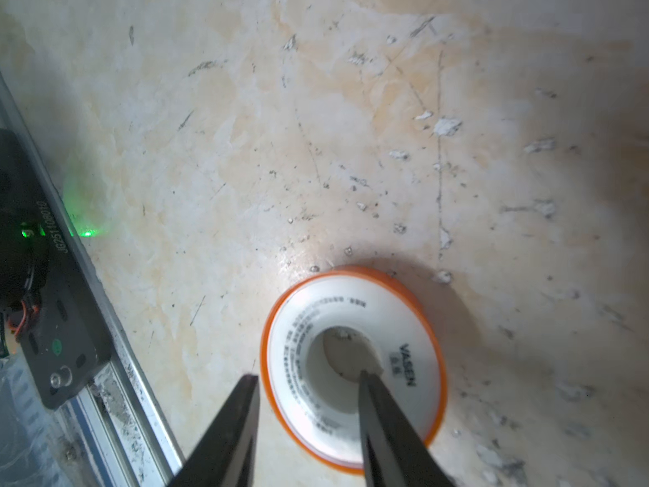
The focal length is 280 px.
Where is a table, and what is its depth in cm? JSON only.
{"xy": [278, 138], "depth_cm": 14.2}
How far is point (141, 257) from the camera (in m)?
0.176
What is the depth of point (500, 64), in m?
0.109
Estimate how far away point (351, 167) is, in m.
0.129
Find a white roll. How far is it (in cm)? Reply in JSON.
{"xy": [407, 329], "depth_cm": 9.9}
